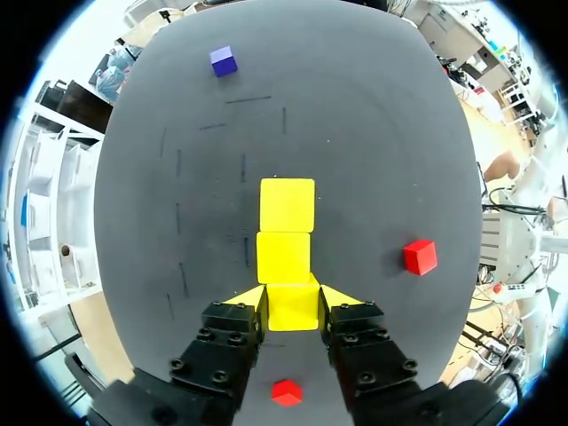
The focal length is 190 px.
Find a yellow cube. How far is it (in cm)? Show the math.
Position in the image: (287, 199)
Edges: (287, 178), (287, 232)
Apparent size = 232 - 178 = 54 px
Physical size ≈ 3.0 cm
Distance from the camera = focal length * physical size / apparent size = 190 * 3.0 / 54 = 10.6 cm
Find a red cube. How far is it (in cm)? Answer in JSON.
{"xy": [421, 259], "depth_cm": 16.3}
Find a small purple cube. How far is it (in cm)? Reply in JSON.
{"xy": [224, 62], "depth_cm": 16.9}
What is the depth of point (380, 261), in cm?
19.3
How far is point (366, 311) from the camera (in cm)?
7.3
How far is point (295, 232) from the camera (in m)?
0.104
